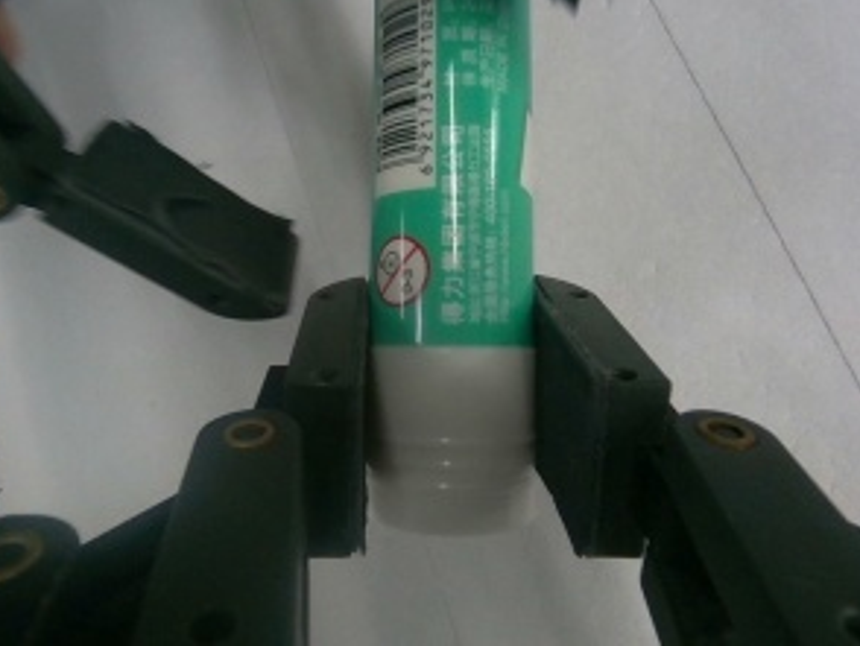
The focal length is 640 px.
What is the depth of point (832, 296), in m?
0.125
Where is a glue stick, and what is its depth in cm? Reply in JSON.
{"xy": [454, 229], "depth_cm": 7.3}
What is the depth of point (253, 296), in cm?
10.4
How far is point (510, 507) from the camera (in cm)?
7.5
